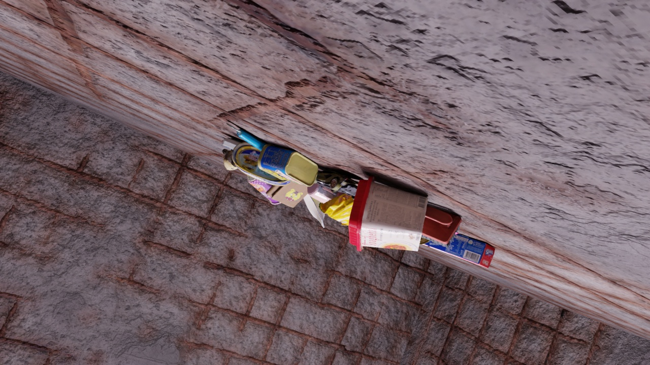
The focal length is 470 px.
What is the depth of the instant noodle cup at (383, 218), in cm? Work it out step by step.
Edge pixels: (350, 214), (425, 214)
Actual size ≈ 13.3 cm
Size in pixels = 425 - 350 = 75 px
Depth = focal length × actual size / size in pixels = 470 × 13.3 / 75 = 83.3 cm
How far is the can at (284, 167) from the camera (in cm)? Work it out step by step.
Edge pixels: (259, 156), (317, 173)
Actual size ≈ 12.6 cm
Size in pixels = √((317 - 259)² + (173 - 156)²) = 60 px
Depth = focal length × actual size / size in pixels = 470 × 12.6 / 60 = 98.7 cm
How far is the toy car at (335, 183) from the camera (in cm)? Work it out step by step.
Edge pixels: (316, 180), (357, 186)
Actual size ≈ 8.6 cm
Size in pixels = √((357 - 316)² + (186 - 180)²) = 41 px
Depth = focal length × actual size / size in pixels = 470 × 8.6 / 41 = 98.6 cm
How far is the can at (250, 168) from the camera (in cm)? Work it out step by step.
Edge pixels: (233, 148), (287, 183)
Actual size ≈ 14.6 cm
Size in pixels = √((287 - 233)² + (183 - 148)²) = 64 px
Depth = focal length × actual size / size in pixels = 470 × 14.6 / 64 = 107.2 cm
